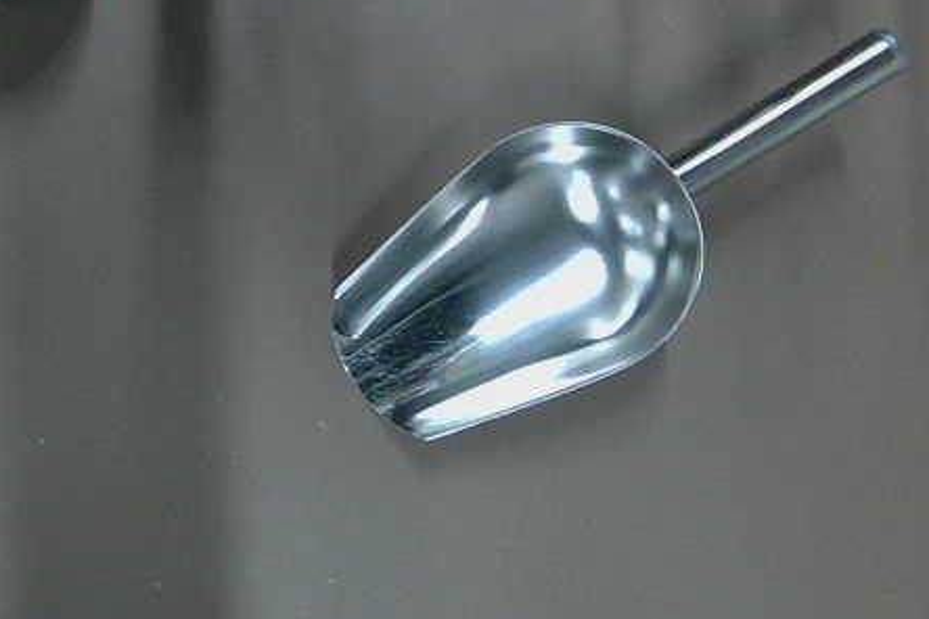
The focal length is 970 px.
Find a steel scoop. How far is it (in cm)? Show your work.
Location: (549, 266)
Endpoints: (588, 124), (672, 329)
Span in pixels = sqrt((672 - 588)^2 + (329 - 124)^2) = 222 px
True span ≈ 8.4 cm
Depth = focal length * true span / span in pixels = 970 * 8.4 / 222 = 36.7 cm
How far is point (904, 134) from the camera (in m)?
0.407
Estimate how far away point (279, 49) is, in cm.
41.1
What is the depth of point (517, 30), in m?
0.411
